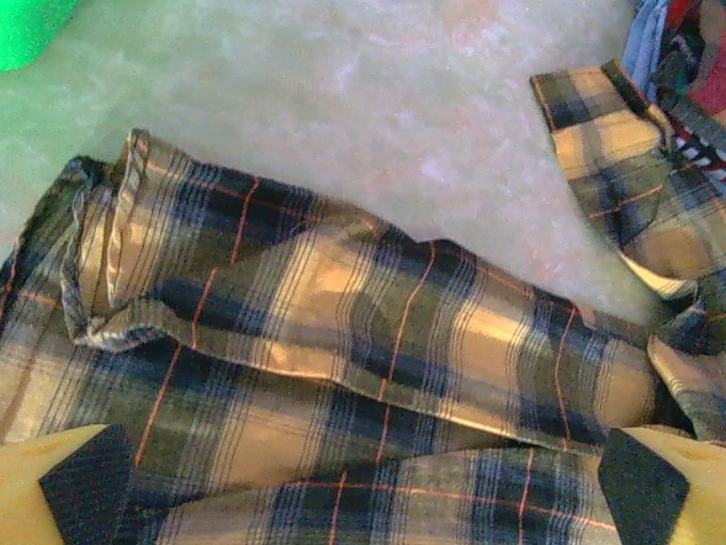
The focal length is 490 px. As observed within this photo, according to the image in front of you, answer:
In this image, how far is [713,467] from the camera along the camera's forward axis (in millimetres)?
73

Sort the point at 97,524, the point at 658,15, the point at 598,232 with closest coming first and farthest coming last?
the point at 97,524 → the point at 598,232 → the point at 658,15

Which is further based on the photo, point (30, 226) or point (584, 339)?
point (584, 339)

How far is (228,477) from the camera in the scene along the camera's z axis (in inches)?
10.32

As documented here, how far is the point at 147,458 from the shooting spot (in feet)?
0.82

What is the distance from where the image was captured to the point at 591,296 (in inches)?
15.89

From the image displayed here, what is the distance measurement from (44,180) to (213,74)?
127mm

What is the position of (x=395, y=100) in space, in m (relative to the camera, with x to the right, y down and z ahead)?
(0.025, -0.135, 0.379)

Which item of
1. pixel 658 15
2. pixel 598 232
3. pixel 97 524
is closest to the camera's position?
pixel 97 524

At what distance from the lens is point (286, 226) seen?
0.968 feet

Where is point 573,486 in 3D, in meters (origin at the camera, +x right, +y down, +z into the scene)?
(0.144, 0.146, 0.330)

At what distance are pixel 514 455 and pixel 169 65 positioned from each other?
347 millimetres

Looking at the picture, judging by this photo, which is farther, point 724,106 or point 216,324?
point 724,106

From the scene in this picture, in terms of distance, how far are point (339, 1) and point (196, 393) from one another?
31.5cm

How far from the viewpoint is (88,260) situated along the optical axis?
25.1 cm

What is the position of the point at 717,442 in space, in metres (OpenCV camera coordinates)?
(0.241, 0.115, 0.327)

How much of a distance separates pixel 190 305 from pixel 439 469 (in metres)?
0.18

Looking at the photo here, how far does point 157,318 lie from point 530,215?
0.30 metres

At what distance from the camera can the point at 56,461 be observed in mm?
71

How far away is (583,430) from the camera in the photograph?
0.34 m

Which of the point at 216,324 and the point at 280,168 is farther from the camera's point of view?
the point at 280,168

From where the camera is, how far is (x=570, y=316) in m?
0.37

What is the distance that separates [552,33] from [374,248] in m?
0.33
